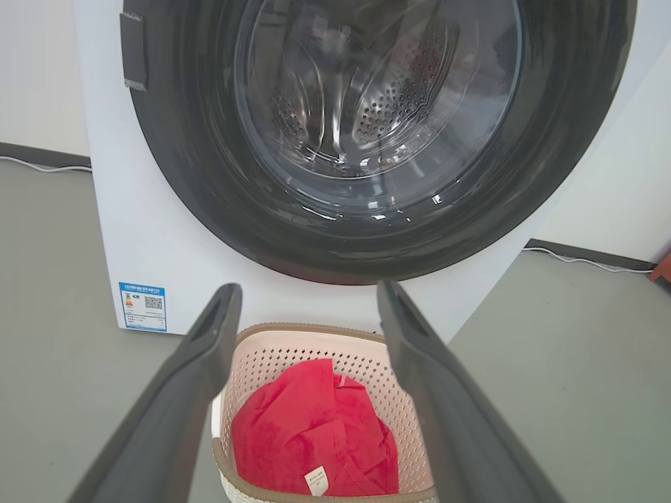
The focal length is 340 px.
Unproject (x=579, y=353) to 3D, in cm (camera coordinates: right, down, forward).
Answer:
(62.7, 26.4, 90.6)

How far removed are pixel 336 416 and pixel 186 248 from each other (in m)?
0.32

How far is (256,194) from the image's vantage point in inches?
16.12

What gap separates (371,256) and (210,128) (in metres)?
0.26

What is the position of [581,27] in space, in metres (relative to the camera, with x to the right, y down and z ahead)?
(0.231, -0.211, 0.315)

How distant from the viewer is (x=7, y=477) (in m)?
0.39

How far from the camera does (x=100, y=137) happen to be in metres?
0.36

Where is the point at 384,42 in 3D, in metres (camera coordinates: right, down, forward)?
(0.054, -0.233, 0.372)

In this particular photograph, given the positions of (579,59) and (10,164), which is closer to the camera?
(579,59)

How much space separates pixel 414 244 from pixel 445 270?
107 mm

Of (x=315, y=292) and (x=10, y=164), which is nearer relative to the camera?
(x=315, y=292)

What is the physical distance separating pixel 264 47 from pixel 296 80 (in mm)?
52

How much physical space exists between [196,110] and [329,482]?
470 millimetres

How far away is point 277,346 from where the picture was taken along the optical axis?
1.732 ft

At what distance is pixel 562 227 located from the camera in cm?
127.6

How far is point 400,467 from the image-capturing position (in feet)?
1.64

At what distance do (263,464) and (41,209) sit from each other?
2.656 feet

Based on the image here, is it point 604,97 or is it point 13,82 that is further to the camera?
point 13,82

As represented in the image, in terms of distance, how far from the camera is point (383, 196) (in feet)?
1.51

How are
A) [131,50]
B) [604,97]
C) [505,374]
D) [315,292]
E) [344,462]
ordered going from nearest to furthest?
[131,50], [604,97], [344,462], [315,292], [505,374]

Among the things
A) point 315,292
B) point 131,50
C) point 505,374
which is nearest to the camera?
point 131,50

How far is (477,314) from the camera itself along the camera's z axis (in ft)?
3.02

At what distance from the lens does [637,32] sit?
35.7 cm
